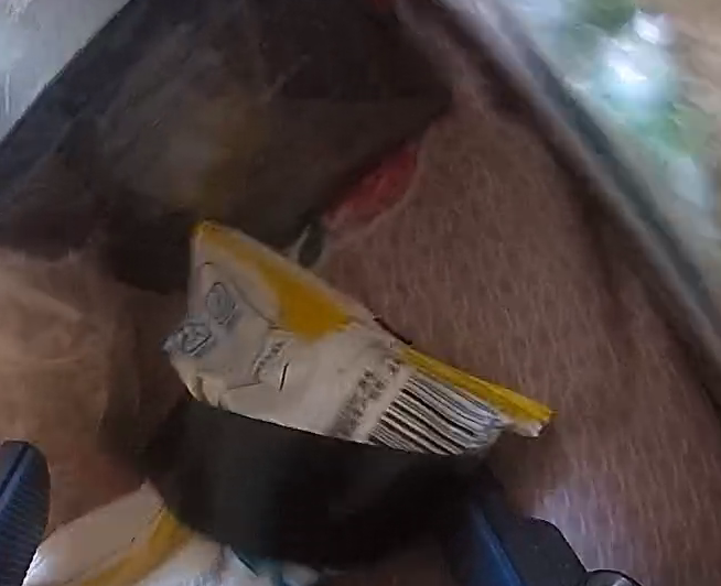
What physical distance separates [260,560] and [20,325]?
0.182 ft

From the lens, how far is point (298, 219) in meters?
0.137

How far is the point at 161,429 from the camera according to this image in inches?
4.62

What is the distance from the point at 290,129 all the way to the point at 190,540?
70 millimetres

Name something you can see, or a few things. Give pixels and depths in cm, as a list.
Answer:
- snack packets (259, 402): 10.2 cm

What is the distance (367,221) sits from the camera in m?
0.135

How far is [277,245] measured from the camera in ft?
0.457

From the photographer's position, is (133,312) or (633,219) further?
(133,312)

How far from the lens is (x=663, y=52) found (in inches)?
2.81

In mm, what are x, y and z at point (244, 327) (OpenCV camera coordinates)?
(-19, 6, 112)

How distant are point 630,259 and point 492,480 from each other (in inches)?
1.64

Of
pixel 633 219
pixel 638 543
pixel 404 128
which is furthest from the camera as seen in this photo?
pixel 404 128

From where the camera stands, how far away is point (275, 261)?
0.398 ft

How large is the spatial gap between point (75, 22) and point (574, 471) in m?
0.102

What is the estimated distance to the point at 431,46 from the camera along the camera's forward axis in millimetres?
124

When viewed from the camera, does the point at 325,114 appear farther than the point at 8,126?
Yes

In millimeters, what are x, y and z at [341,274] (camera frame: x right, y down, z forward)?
(-4, -4, 135)

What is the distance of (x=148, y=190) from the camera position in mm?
106
